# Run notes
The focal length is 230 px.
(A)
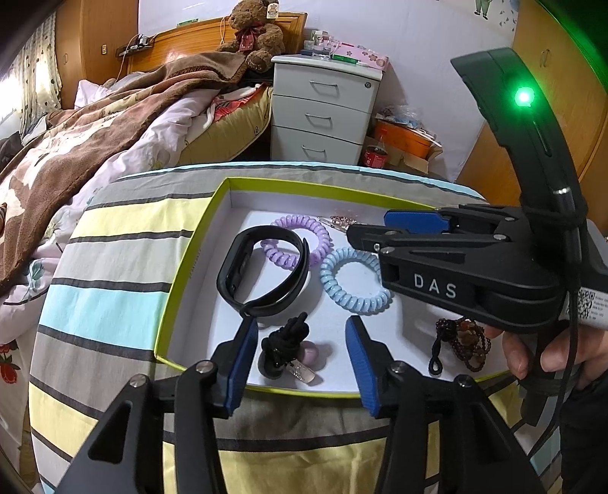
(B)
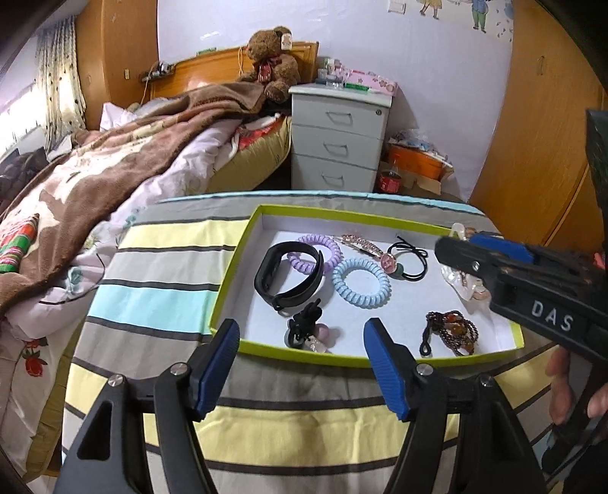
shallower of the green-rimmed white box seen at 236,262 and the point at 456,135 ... The green-rimmed white box seen at 236,262.
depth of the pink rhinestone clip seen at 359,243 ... 10 inches.
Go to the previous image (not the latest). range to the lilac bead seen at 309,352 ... 5 inches.
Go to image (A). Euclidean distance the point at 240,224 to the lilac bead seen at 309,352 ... 5 inches.
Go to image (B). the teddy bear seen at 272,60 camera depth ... 31 inches.
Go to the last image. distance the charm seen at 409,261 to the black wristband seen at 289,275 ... 5 inches.
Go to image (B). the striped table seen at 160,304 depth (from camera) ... 8 inches.
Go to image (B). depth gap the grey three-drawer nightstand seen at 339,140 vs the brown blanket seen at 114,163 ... 11 inches.
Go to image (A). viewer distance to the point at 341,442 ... 4 inches.
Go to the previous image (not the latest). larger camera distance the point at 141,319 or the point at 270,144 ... The point at 270,144.
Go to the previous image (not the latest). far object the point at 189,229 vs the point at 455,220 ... The point at 189,229.
